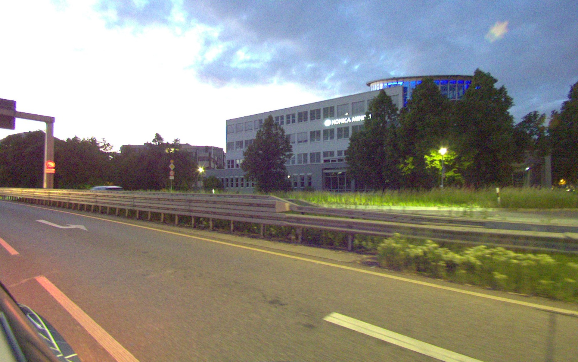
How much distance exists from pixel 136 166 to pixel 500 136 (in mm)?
61904

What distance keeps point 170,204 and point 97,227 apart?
265cm

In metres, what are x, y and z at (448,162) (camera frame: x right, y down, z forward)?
(13.89, -1.47, 25.45)

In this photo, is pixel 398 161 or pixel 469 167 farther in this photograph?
pixel 398 161

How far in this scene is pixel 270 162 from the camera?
39.7 meters

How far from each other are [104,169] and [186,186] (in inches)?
652

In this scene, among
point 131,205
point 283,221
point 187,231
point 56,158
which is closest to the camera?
point 283,221

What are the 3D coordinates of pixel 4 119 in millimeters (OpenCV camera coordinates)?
(-21091, -4387, 22621)

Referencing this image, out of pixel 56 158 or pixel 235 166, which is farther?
pixel 235 166

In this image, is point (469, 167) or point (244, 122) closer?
point (469, 167)

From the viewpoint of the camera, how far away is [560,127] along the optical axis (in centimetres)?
3274

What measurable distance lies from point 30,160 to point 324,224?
2746 inches

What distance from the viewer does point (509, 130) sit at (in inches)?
997

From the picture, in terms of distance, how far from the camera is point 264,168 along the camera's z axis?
4156cm

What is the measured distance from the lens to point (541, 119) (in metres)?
27.4

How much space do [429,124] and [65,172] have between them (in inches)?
2138

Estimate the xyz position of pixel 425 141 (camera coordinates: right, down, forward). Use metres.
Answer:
(12.43, -3.35, 26.55)

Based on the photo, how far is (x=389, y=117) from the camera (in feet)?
120

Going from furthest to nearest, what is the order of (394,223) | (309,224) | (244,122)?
(244,122) > (309,224) > (394,223)

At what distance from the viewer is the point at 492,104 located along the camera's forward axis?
26.6 m

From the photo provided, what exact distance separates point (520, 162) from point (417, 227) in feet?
96.3

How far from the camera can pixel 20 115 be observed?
22.6 meters

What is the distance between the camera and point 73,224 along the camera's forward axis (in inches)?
453
